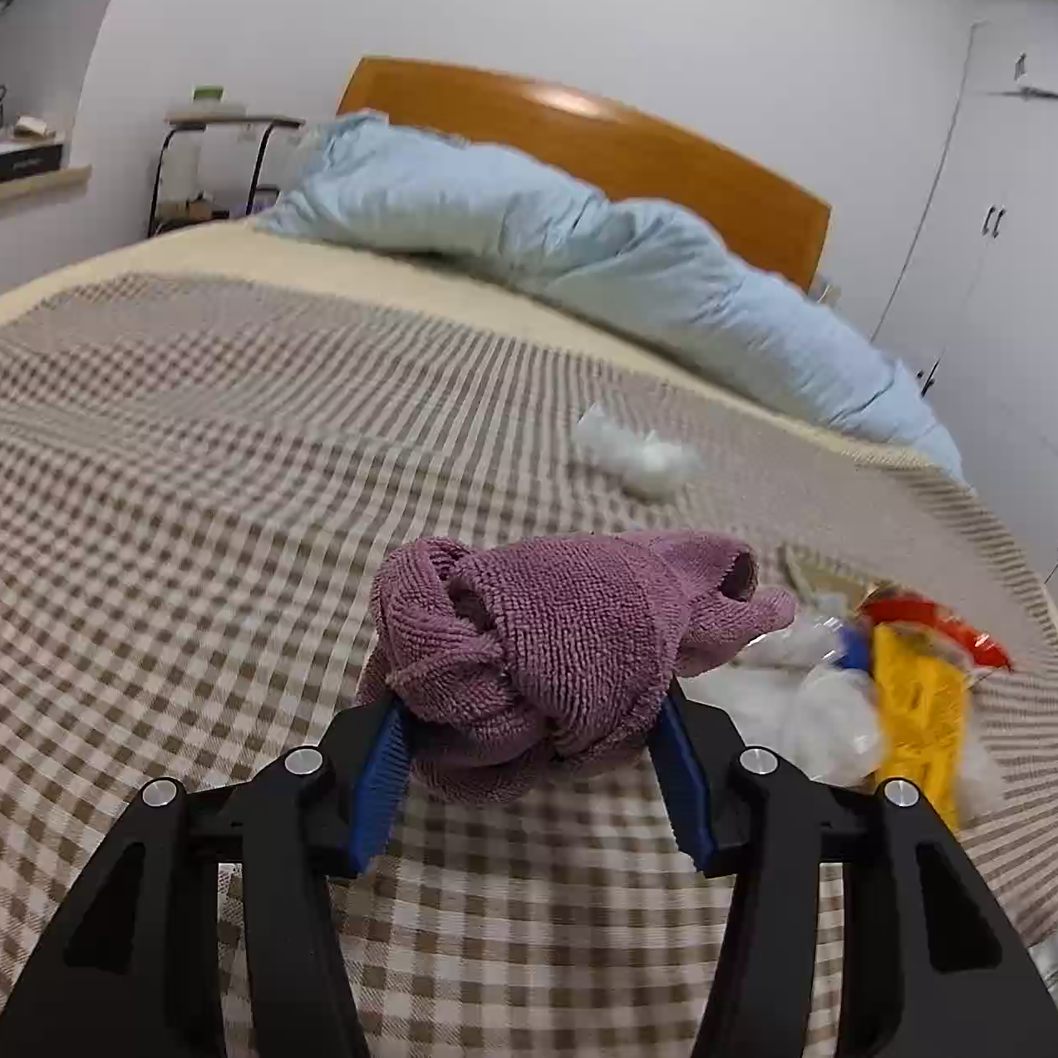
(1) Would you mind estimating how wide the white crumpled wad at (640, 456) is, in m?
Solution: 0.038
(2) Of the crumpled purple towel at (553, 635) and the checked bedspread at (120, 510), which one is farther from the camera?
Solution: checked bedspread
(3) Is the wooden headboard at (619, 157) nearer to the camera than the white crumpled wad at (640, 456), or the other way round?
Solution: white crumpled wad
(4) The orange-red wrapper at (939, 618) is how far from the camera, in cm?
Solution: 23.8
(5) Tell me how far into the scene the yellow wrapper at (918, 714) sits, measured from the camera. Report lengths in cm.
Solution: 20.4
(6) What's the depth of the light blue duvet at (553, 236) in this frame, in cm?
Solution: 71.5
